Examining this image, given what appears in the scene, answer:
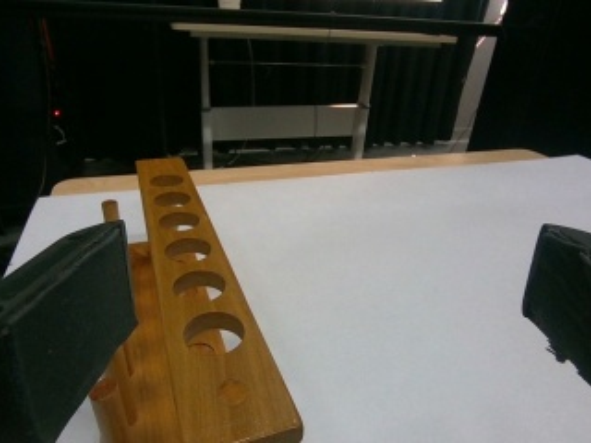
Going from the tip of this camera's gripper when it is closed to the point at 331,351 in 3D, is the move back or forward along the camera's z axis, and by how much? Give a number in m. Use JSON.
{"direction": "forward", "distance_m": 0.145}

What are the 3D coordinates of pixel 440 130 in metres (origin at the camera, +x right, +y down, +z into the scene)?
(0.971, -0.613, 2.701)

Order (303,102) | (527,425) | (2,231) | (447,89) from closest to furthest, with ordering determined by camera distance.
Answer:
(527,425)
(2,231)
(303,102)
(447,89)

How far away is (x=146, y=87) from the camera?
61.17 inches

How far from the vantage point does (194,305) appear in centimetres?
16.1

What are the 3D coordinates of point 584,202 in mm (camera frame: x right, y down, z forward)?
(362, -24, 504)

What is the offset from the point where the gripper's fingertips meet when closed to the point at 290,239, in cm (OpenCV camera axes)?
(-1.3, 0.9, 26.5)

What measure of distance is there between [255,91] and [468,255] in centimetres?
186.2

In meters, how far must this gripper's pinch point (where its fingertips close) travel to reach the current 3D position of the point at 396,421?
0.152

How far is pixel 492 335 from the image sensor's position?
0.927 ft

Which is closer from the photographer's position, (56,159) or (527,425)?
(527,425)

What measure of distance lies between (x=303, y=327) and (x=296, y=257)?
0.285ft

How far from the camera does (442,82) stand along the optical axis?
2.495 m

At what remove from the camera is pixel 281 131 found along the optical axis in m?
1.880

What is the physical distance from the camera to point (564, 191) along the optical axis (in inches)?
20.98

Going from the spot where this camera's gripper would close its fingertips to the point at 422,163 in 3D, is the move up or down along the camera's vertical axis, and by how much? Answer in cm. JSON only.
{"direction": "up", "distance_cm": 10.2}

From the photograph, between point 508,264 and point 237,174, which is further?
point 237,174

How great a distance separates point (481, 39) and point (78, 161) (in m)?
2.413

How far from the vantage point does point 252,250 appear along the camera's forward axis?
0.357 metres

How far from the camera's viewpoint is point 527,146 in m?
1.473

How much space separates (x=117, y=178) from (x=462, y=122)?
2741 millimetres

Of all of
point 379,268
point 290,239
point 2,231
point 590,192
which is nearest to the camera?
point 379,268

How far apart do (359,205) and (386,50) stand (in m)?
2.106

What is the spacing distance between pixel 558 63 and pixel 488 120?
30.5 centimetres

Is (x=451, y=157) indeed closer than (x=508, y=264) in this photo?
No

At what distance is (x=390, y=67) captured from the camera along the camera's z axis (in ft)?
7.657

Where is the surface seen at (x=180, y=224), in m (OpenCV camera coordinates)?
(-0.067, 0.002, 0.232)
